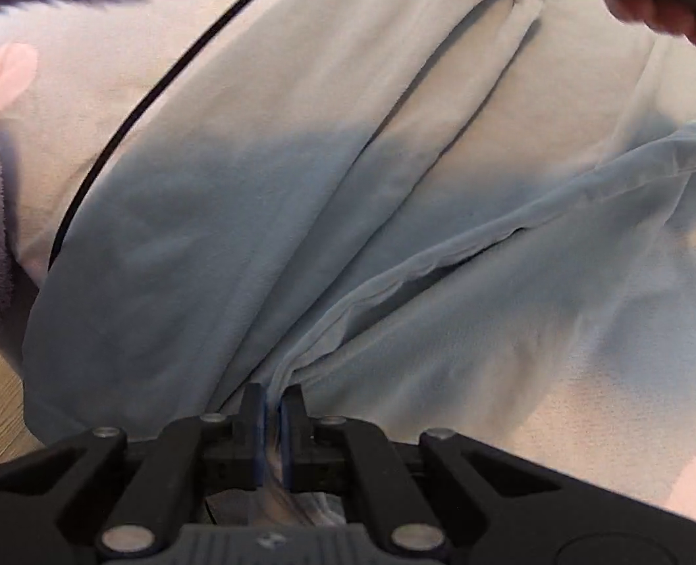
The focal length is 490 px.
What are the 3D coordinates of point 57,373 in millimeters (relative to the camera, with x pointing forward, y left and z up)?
(214, 144, -47)

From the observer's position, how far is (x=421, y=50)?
0.947 feet

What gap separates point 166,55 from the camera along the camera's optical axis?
28.6 centimetres

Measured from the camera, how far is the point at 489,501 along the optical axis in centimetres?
6.4

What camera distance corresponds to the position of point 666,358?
233 mm

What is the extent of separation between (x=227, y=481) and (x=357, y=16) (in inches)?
11.89

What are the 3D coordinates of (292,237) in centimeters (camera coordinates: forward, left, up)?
(22.6, 2.5, 2.1)

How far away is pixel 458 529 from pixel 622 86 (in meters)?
0.34

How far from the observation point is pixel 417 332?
19.5 centimetres

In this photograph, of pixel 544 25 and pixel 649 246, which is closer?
pixel 649 246

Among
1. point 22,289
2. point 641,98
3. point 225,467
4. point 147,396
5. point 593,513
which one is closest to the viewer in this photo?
point 593,513

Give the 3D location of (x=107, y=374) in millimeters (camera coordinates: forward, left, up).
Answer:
(215, 114, -45)

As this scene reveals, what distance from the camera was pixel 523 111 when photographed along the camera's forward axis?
0.917 ft

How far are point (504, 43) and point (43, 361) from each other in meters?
0.34

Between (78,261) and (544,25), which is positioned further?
(544,25)

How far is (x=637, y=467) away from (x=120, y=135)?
34.5 centimetres

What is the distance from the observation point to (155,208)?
233 millimetres

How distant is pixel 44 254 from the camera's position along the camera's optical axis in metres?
0.24

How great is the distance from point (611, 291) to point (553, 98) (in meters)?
0.13

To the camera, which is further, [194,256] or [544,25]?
[544,25]

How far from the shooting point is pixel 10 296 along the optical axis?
247 millimetres

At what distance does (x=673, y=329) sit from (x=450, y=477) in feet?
0.77

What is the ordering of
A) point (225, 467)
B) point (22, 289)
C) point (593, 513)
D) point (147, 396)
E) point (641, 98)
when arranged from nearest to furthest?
point (593, 513)
point (225, 467)
point (147, 396)
point (22, 289)
point (641, 98)
